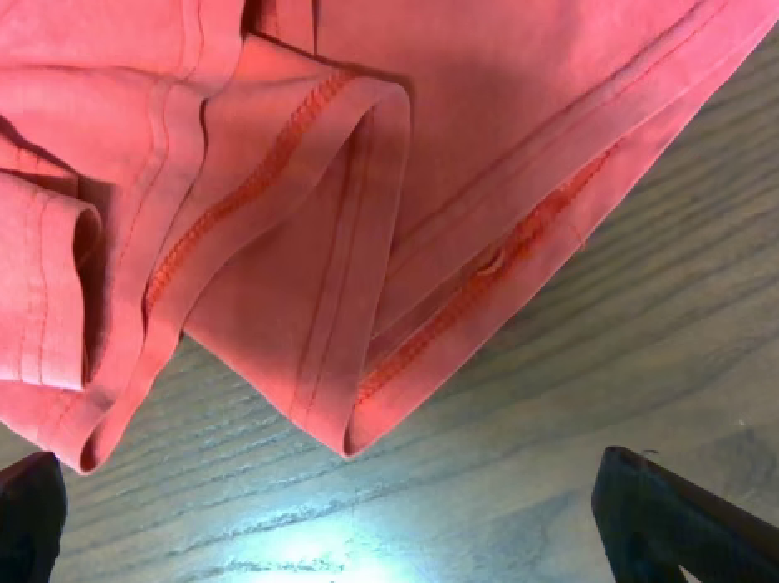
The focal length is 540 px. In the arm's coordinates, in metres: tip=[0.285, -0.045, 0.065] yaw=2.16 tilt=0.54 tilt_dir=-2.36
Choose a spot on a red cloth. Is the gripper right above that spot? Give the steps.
Red cloth: pixel (50, 218)
Spot straight below the gripper: (348, 437)
Offset right in the image ≈ -0.090 m
Offset up in the image ≈ 0.064 m
Image right, in the arm's axes = (cos(yaw), sin(yaw)) = (cos(2.16), sin(2.16)) = (-0.556, 0.831)
Image up, in the arm's axes = (-sin(yaw), cos(yaw)) = (-0.831, -0.556)
Move = offset right · image right + offset up · image up = -0.090 · (-0.556, 0.831) + 0.064 · (-0.831, -0.556) = (-0.003, -0.110) m
Goal = tip + move = (0.285, -0.045) + (-0.003, -0.110) = (0.282, -0.155) m
Length of the move = √((-0.003)² + (-0.110)²) = 0.110 m
Lined up (within 0.02 m)? 0.110 ≥ 0.02, so no
